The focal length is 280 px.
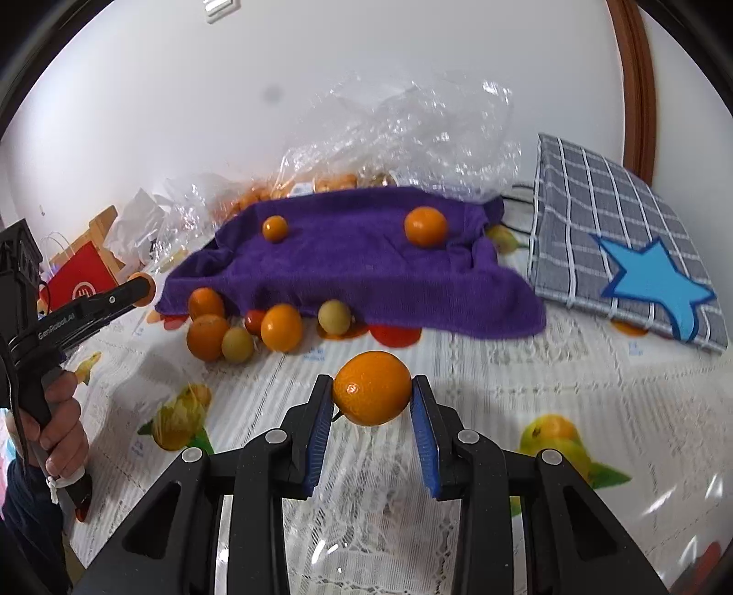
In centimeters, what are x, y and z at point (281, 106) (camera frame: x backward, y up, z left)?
(-43.6, 41.3, 18.1)

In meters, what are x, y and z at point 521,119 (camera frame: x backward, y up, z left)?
(-0.373, 0.351, -0.274)

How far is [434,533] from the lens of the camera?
3.88 inches

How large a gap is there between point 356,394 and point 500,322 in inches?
4.85

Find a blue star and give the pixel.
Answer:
(631, 256)

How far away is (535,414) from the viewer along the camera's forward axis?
0.446 feet

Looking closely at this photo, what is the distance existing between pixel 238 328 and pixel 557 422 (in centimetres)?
22.9

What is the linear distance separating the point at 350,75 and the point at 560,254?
46.7 centimetres

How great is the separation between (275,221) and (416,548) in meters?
0.355

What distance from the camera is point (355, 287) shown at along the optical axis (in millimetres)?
203

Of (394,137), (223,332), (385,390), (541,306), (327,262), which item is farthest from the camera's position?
(394,137)

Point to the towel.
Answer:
(347, 270)

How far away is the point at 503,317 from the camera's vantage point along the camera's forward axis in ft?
0.584

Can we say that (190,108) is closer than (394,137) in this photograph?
No

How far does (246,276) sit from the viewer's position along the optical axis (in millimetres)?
225

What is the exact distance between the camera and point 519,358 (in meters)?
0.167

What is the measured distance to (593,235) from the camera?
0.225m

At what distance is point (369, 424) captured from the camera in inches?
4.28

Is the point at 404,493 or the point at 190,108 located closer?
the point at 404,493
